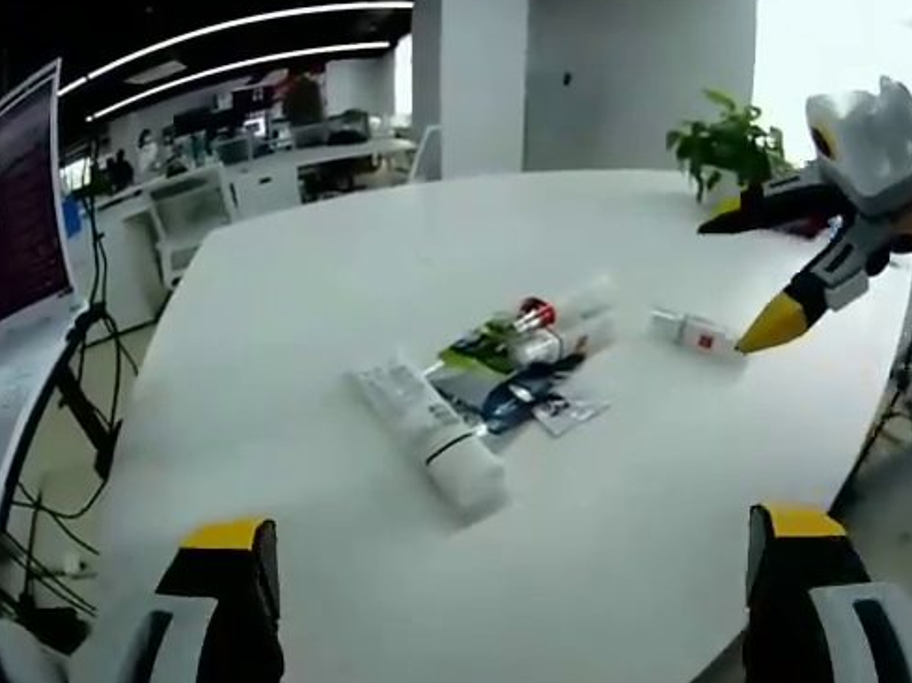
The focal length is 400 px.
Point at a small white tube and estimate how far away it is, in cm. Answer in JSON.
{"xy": [467, 471], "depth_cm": 23.8}
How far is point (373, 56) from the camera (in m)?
4.337
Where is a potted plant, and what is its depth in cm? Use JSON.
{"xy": [732, 146], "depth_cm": 85.3}
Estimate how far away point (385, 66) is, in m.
4.483
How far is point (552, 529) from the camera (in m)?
0.230
